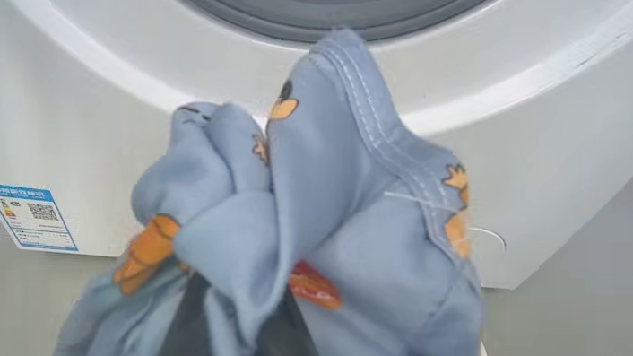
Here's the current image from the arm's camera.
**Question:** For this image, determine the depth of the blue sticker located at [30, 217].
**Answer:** 15.9 inches

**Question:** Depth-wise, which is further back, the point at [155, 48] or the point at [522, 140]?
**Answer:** the point at [522, 140]

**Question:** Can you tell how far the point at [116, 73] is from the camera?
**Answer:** 11.7 inches

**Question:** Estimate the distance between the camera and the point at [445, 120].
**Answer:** 13.7 inches

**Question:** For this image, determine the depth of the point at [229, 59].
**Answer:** 12.2 inches

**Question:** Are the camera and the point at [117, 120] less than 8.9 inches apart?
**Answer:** no

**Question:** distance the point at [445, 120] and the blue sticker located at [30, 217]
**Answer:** 15.5 inches

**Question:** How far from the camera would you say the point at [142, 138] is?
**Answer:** 13.2 inches

